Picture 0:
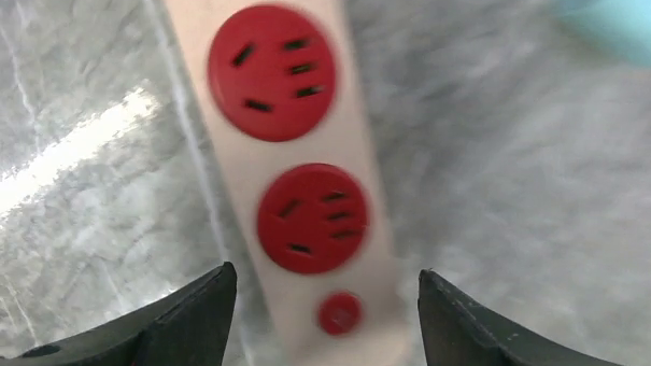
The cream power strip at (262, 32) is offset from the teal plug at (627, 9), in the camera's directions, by 115 millimetres to the left, 20 millimetres down and 25 millimetres back.
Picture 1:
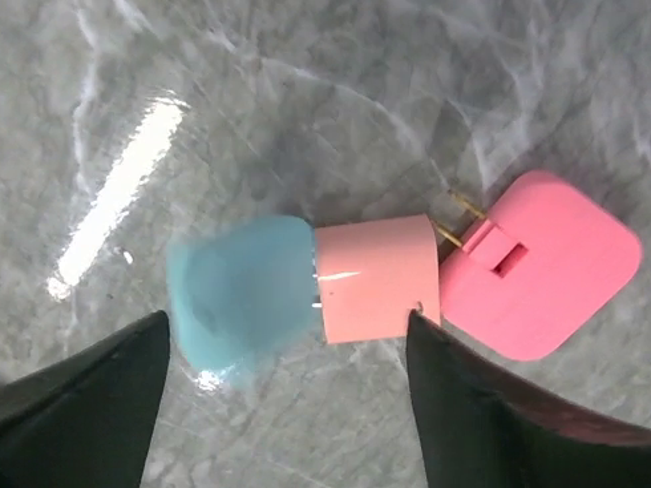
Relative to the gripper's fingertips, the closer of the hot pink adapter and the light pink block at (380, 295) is the light pink block.
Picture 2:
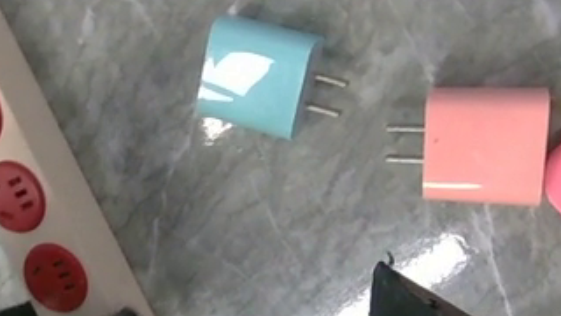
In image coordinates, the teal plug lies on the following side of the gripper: right.
